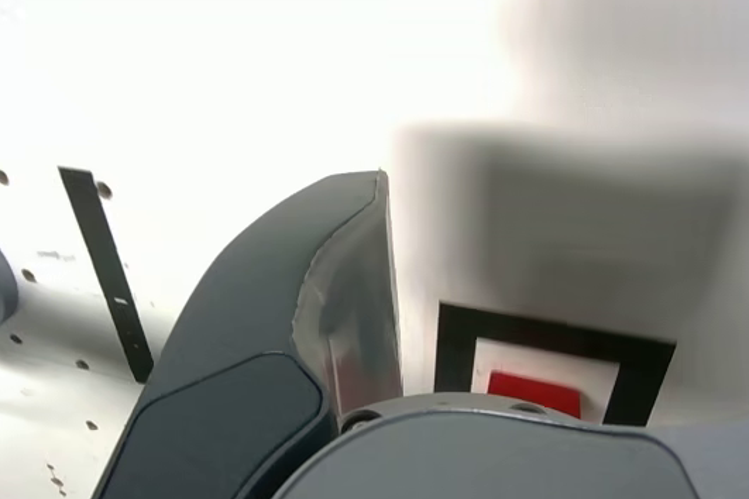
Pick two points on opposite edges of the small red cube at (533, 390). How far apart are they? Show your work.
Real size ~ 4.1 cm
Edges: (490, 378), (579, 403)
Size in the image = sqrt((579 - 490)**2 + (403 - 378)**2) = 92 px
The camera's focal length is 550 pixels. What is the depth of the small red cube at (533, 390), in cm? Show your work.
Distance = focal length * real size / size in the image = 550 * 4.1 / 92 = 24.5 cm
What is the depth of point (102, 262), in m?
0.294
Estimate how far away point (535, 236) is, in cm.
21.3
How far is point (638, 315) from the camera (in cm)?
21.8
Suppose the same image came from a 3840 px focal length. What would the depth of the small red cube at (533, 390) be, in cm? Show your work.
Distance = focal length * real size / size in the image = 3840 * 4.1 / 92 = 171.1 cm
